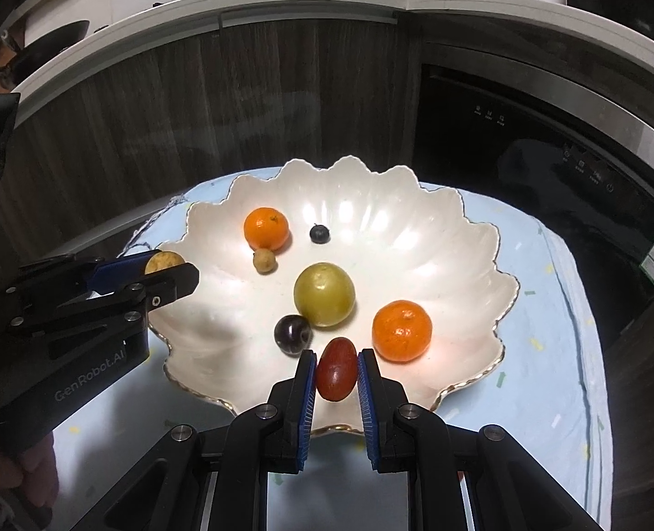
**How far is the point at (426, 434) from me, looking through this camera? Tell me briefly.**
6.0 cm.

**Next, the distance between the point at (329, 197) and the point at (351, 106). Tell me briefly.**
approx 35.8 cm

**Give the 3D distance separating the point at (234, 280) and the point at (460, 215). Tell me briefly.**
roughly 21.9 cm

